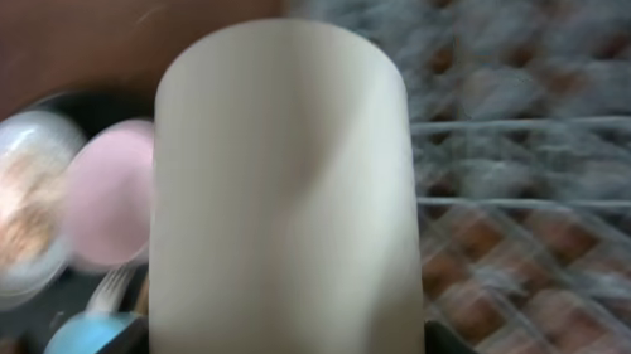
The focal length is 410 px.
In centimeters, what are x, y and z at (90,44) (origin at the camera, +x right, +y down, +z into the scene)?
(-25.2, -14.8, 44.4)

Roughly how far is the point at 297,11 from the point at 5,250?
0.375 metres

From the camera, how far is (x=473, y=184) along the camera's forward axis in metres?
0.289

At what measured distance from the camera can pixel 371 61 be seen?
3.71 inches

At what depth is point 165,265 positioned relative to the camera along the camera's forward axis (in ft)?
0.265

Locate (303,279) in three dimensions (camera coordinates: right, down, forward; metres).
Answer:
(-0.002, 0.018, 0.072)

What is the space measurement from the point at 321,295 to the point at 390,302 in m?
0.016

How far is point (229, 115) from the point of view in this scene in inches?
3.18

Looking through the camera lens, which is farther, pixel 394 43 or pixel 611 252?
pixel 394 43

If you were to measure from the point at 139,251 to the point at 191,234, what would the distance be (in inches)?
10.40

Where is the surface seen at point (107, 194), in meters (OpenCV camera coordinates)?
(-0.178, 0.015, 0.339)

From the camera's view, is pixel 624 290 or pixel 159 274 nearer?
pixel 159 274

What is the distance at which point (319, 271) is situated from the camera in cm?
7.3

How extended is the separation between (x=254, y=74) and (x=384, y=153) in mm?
32

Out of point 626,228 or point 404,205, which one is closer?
point 404,205

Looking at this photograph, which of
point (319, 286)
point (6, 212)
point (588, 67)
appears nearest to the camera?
point (319, 286)

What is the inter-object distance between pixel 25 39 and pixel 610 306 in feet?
2.052

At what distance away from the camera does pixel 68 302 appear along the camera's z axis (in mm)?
363

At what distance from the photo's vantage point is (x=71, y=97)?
16.71 inches

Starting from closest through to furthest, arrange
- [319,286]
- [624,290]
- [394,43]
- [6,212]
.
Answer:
[319,286]
[624,290]
[394,43]
[6,212]

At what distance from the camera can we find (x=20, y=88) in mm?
457

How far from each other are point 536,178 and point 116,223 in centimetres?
31.6

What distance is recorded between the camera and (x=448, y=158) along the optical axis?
11.65 inches
